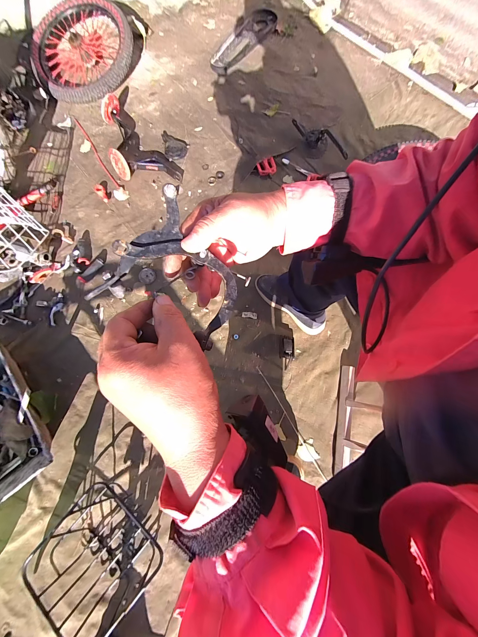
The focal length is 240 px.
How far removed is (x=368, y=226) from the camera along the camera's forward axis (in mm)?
257

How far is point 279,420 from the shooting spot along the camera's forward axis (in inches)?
28.65

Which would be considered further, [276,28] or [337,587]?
[276,28]

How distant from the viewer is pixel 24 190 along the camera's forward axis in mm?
1008

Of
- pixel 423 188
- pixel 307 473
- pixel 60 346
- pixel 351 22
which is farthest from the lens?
pixel 351 22

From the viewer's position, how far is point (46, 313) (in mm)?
827

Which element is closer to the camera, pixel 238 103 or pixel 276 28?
pixel 238 103

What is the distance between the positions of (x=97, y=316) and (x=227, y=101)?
3.719 feet

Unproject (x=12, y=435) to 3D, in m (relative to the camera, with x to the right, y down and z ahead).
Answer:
(-0.615, 0.317, 0.649)

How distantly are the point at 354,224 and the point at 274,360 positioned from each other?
57.4 cm

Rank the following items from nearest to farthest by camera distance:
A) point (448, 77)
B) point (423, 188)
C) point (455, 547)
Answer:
point (455, 547), point (423, 188), point (448, 77)

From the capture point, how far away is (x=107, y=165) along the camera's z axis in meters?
1.025

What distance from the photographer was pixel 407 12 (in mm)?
1051

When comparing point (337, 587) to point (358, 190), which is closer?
point (337, 587)

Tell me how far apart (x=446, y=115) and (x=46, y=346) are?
1755 mm

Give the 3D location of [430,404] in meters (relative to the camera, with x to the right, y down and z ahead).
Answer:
(0.179, 0.080, 0.225)

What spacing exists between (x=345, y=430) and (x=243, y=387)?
12.52 inches

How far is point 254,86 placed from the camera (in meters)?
1.150

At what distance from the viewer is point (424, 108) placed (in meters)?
1.001

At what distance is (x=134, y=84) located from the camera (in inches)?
46.06

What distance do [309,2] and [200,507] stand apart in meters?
2.070

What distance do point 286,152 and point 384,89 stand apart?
557mm

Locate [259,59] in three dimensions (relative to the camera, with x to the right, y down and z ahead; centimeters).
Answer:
(10.1, -128.6, 118.9)
